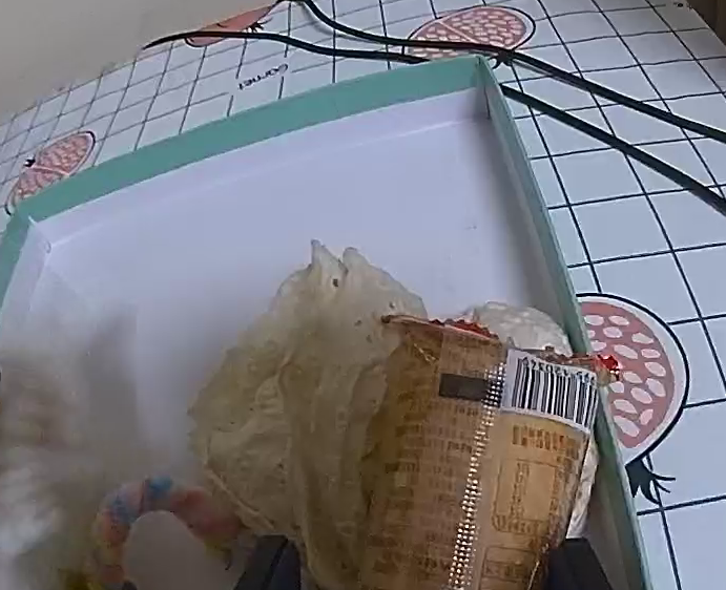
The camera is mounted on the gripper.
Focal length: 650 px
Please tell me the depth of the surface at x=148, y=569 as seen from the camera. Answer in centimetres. 17.9 cm
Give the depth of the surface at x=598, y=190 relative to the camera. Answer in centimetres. 22.8 cm
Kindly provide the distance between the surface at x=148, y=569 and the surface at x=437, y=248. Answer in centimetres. 14.5 cm
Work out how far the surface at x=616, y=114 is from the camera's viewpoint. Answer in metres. 0.252 m
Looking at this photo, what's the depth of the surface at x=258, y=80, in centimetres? 34.9 cm
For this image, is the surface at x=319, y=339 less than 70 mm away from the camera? No
